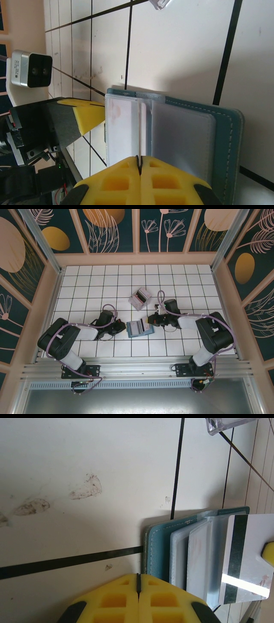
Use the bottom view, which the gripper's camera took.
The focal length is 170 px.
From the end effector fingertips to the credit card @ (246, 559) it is 11.2 cm.
